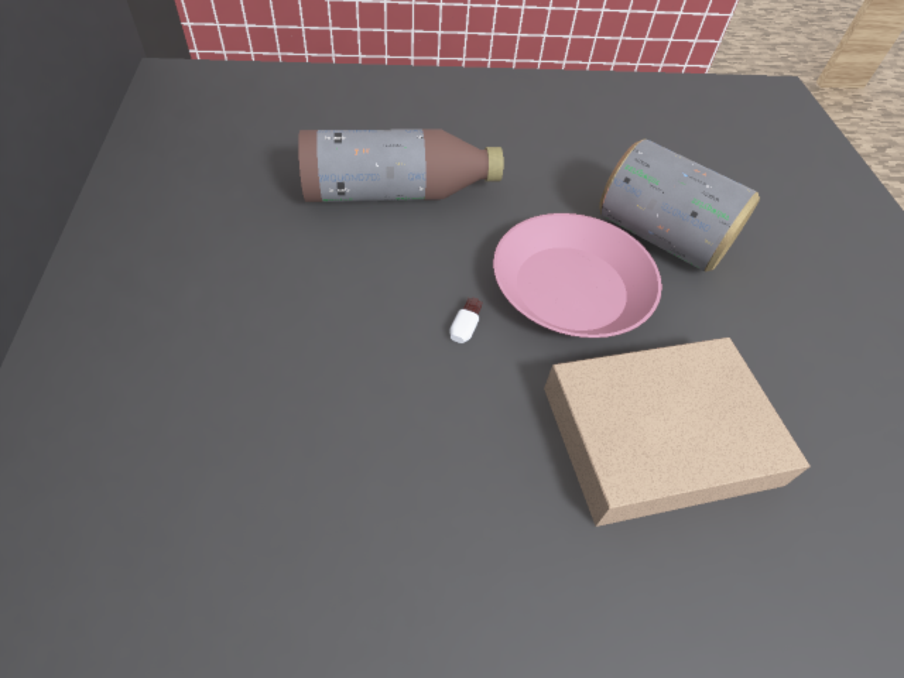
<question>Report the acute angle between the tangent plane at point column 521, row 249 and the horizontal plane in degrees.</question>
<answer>45°</answer>
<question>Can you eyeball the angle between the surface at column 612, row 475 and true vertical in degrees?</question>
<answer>90°</answer>
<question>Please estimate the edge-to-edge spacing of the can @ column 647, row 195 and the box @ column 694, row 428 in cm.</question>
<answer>7.8 centimetres</answer>
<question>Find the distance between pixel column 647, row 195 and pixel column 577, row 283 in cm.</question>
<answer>9.1 centimetres</answer>
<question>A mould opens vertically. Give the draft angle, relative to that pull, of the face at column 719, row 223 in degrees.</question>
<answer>40°</answer>
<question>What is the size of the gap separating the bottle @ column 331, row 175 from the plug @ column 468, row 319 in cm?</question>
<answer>11.1 centimetres</answer>
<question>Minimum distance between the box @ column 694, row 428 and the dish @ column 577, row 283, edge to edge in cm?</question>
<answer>2.2 centimetres</answer>
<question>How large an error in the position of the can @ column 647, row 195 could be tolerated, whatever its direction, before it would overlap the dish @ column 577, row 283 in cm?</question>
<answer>0.9 centimetres</answer>
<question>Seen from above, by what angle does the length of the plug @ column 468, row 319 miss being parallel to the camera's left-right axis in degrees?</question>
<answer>69°</answer>
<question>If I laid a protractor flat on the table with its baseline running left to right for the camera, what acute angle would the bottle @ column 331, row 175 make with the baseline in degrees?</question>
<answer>7°</answer>
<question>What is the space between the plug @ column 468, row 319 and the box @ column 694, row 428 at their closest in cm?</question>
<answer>6.7 centimetres</answer>
